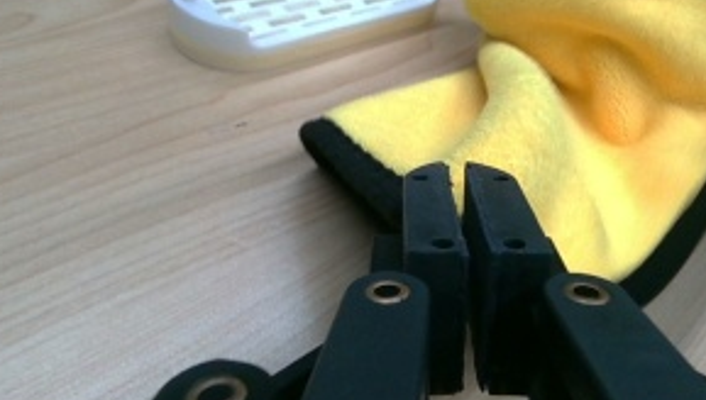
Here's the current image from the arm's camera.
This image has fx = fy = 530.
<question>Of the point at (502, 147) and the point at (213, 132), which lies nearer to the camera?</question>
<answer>The point at (502, 147).</answer>
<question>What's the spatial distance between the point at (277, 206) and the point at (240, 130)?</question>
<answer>Estimated: 46 millimetres.</answer>
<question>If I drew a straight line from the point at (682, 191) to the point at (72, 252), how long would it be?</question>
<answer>Close to 223 millimetres.</answer>
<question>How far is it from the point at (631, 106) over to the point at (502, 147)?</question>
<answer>Roughly 86 millimetres in a straight line.</answer>
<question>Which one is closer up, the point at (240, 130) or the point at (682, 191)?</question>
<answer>It's the point at (682, 191).</answer>
